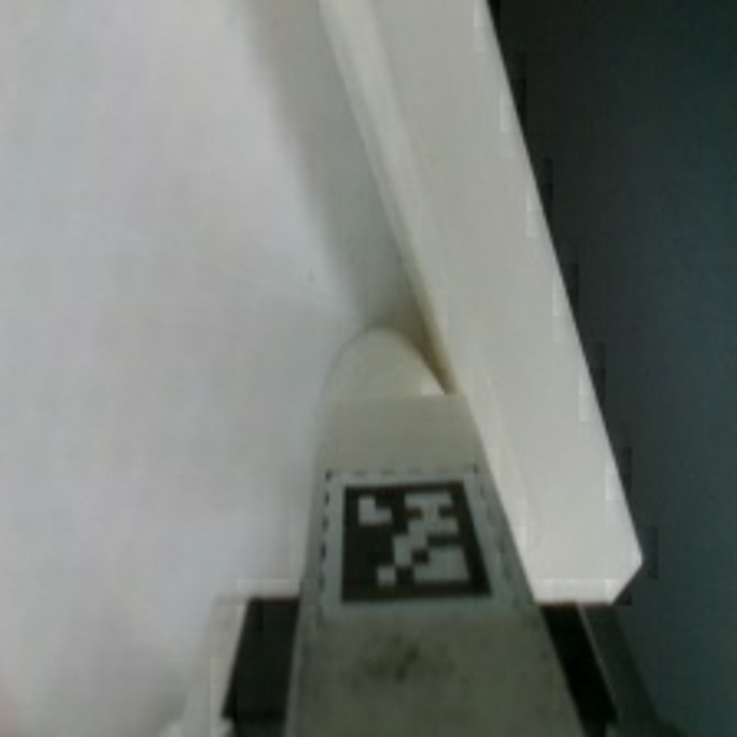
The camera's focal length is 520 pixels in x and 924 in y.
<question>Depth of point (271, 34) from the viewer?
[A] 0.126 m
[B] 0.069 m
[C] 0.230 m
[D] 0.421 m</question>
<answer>[A] 0.126 m</answer>
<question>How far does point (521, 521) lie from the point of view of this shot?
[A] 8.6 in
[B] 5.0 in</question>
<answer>[B] 5.0 in</answer>
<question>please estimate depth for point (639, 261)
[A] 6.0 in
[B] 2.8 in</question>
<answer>[A] 6.0 in</answer>
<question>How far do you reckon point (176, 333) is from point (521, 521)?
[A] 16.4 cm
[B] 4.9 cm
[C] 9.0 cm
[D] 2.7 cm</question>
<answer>[C] 9.0 cm</answer>
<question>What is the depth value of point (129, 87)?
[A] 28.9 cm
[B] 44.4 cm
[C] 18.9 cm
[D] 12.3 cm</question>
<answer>[D] 12.3 cm</answer>
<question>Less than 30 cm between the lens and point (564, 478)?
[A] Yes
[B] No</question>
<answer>[A] Yes</answer>
